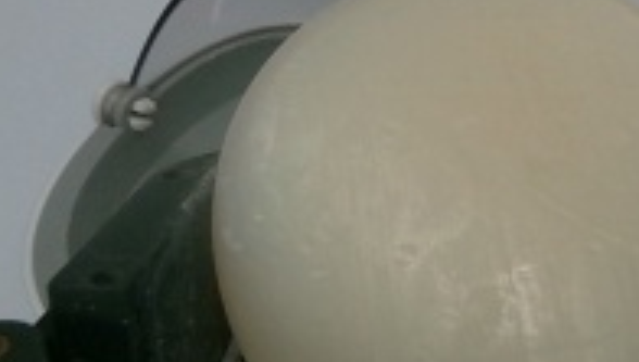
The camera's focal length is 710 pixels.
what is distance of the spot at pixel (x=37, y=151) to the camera approximately 21.1 centimetres
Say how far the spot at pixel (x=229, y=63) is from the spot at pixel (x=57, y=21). approximately 11.0 centimetres
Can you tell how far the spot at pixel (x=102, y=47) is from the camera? approximately 22.2 centimetres
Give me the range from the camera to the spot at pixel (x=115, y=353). approximately 6.8 centimetres
